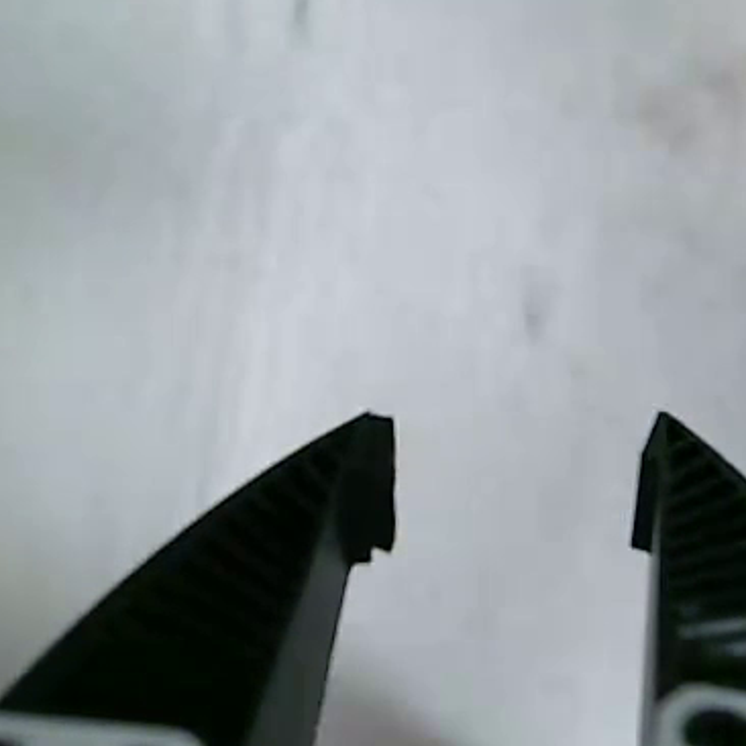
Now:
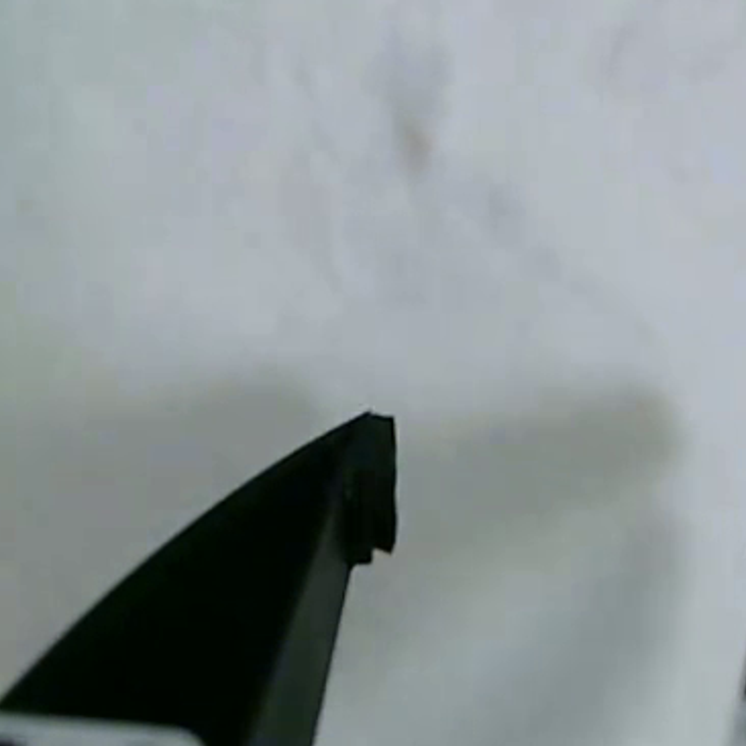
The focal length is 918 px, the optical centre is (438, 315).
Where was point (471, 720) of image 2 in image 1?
[518, 646]
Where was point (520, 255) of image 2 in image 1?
[578, 407]
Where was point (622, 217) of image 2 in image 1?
[638, 393]
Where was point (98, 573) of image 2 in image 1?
hidden
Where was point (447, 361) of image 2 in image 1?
[530, 460]
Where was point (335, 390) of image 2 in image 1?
[466, 467]
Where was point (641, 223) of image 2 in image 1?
[648, 398]
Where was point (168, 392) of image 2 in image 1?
hidden
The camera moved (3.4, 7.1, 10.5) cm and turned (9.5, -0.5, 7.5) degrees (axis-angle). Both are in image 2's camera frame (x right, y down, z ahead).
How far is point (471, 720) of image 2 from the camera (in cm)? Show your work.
Same point in image 1: (518, 646)
Lens distortion: small
Without the rotation = (518, 646) rotated by (-9.5, 0.5, -7.5) degrees = (589, 815)
Parallax in x = 589 - 471 = 118 px
Pixels from centre = 589 - 438 = 151 px
Depth = (focal length · move right - pixels from centre · move ahead) / parallax = (918 · 3.4 - 151 · 10.5) / 118 = (3121.2 - 1585.5) / 118 = 1535.7 / 118 = 13.0 cm
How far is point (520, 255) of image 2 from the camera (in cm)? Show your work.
Same point in image 1: (578, 407)
Lens distortion: small
Without the rotation = (578, 407) rotated by (-9.5, 0.5, -7.5) degrees = (612, 544)
Parallax in y = 544 - 255 = 289 px
Pixels from centre = 544 - 315 = 229 px
Depth = (focal length · move down - pixels from centre · move ahead) / parallax = (918 · 7.1 - 229 · 10.5) / 289 = (6517.8 - 2404.5) / 289 = 4113.3 / 289 = 14.2 cm
